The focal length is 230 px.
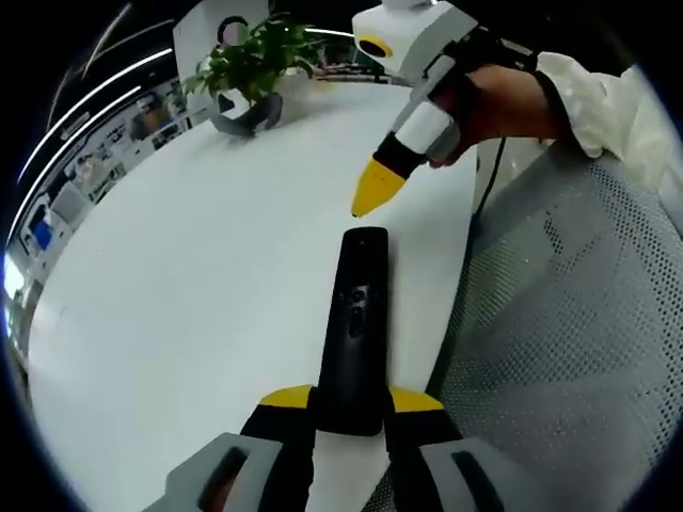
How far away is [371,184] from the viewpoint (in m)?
0.139

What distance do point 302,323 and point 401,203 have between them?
0.159m

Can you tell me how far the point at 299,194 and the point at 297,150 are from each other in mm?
139

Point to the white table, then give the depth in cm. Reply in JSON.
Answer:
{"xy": [203, 277], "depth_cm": 17.6}

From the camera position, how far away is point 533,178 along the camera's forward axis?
5.60 inches

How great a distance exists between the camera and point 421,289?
0.166m

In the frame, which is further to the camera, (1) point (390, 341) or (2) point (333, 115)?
(2) point (333, 115)

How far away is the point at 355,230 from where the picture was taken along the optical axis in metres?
0.154

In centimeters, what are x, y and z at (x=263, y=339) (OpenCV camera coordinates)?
(-6.2, 4.6, 14.3)

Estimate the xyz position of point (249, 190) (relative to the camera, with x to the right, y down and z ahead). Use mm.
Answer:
(-133, -107, 255)

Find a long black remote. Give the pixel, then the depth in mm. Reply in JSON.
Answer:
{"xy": [359, 321], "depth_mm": 125}

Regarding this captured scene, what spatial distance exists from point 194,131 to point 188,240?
778 mm

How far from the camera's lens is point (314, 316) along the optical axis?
0.154 meters

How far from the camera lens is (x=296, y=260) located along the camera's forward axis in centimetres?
18.4

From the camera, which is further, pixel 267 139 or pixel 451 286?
pixel 267 139

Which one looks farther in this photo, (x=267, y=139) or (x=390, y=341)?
(x=267, y=139)

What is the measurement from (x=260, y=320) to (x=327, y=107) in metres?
0.643

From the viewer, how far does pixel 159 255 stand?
0.643 feet

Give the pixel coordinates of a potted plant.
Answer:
(255, 64)

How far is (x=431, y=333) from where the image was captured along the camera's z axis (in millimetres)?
144
